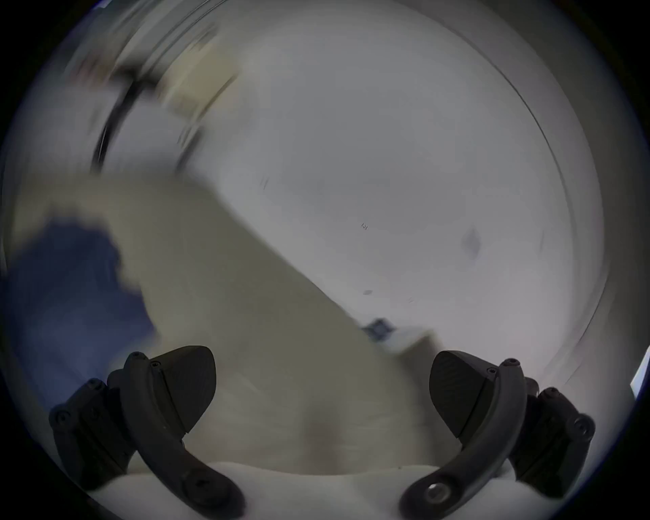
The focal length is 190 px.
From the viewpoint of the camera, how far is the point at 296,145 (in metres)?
1.00

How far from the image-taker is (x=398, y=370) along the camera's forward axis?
44.01 inches

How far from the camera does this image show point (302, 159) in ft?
3.37

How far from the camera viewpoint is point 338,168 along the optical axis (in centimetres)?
103.6

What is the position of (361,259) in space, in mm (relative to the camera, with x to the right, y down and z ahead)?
(226, -6, 1187)

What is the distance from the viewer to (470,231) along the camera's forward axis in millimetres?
1091

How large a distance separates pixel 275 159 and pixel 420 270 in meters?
1.17

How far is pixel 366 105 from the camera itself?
90.9 cm

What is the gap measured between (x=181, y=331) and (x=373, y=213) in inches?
42.35

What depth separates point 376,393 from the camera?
738mm

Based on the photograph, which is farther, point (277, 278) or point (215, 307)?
point (277, 278)

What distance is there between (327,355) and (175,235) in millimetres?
705

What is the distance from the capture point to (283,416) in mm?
361

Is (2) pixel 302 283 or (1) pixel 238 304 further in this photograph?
(2) pixel 302 283

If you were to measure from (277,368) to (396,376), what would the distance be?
91.6 centimetres

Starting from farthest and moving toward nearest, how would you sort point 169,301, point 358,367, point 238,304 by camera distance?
point 358,367 > point 238,304 > point 169,301

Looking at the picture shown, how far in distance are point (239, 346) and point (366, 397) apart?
57.7cm

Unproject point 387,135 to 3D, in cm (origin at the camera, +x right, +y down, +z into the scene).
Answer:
(37.1, -75.3, 96.0)

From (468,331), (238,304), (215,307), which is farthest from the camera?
(468,331)

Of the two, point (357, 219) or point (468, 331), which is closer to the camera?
point (357, 219)

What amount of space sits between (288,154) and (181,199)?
2.151 feet

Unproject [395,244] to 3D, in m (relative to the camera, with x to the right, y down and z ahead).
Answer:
(0.438, -0.102, 1.151)

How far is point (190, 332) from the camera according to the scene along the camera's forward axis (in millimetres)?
340
